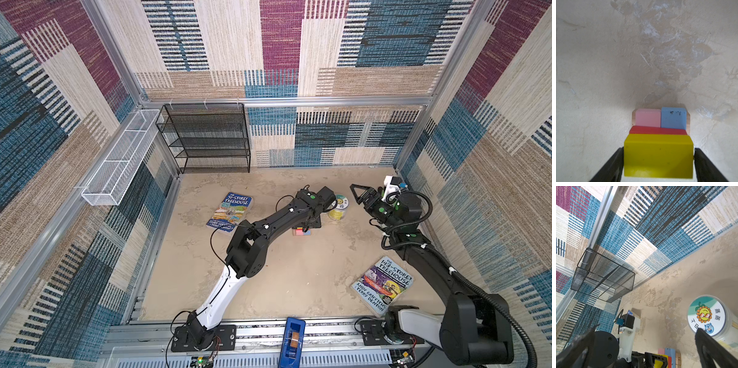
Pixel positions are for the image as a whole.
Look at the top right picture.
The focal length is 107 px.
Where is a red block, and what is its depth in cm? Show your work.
Pixel: (657, 130)
Edges: (630, 129), (685, 130)
Span in pixels = sqrt((685 - 630)**2 + (130 - 129)**2) = 55 px
Actual span ~ 5.9 cm
Distance = focal length * actual span / span in pixels = 107 * 5.9 / 55 = 11.5 cm
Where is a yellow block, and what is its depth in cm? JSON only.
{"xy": [657, 158], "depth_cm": 9.1}
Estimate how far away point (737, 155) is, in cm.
14.7
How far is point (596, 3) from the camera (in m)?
0.154
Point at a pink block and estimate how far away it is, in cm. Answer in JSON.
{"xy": [648, 117], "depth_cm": 12.2}
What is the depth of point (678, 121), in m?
0.121
